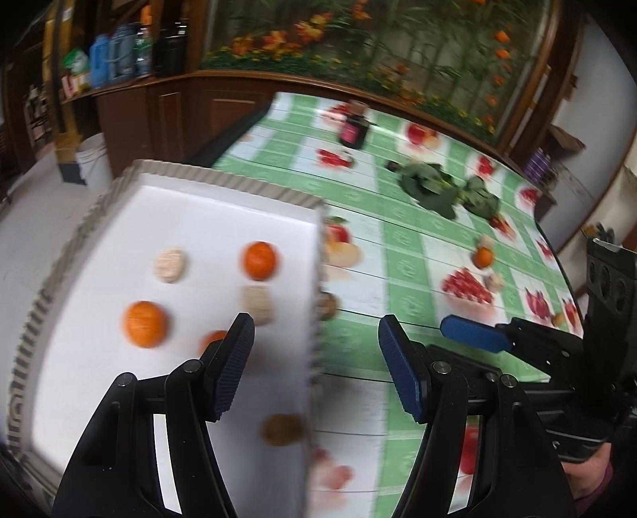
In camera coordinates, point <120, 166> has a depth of 110.0 cm.
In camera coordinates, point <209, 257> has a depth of 21.0 cm.
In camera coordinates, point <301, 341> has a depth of 18.6 cm.
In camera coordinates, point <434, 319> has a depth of 23.1 cm.
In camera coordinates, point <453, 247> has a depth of 31.6 cm.
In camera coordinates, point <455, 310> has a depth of 24.4 cm.
